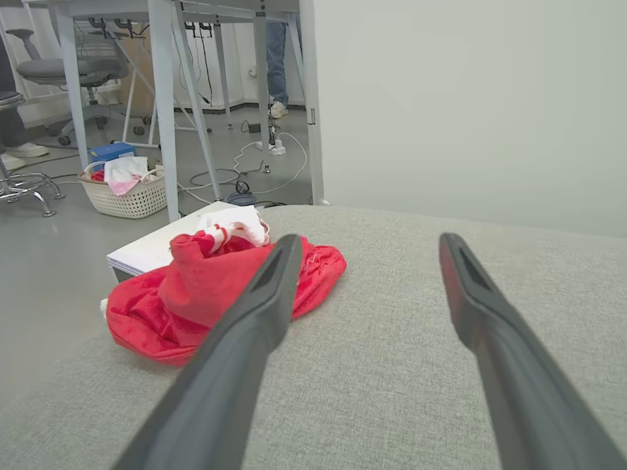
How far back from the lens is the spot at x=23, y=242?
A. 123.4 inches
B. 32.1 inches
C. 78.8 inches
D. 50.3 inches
D.

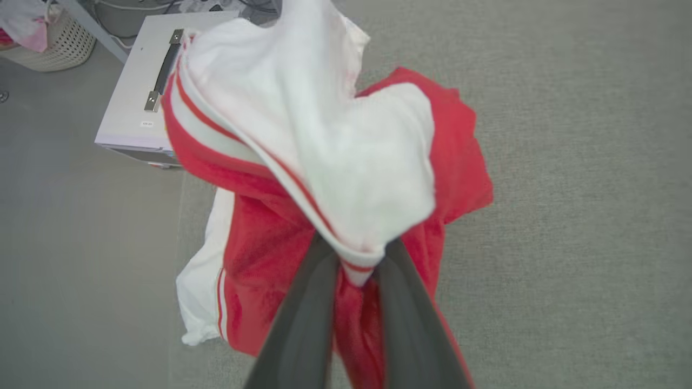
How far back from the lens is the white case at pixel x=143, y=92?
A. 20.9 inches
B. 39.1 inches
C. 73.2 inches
A.

